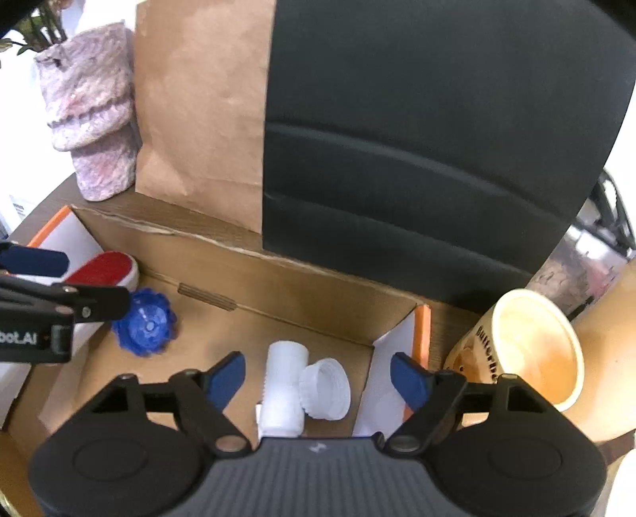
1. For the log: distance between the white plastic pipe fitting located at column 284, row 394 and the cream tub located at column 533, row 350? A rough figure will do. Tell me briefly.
About 199 mm apart.
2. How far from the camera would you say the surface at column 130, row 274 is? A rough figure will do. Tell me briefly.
About 222 mm from the camera.
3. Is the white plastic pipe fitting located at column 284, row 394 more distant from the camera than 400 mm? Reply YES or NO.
NO
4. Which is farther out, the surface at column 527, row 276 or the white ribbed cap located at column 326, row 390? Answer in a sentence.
I'd go with the surface at column 527, row 276.
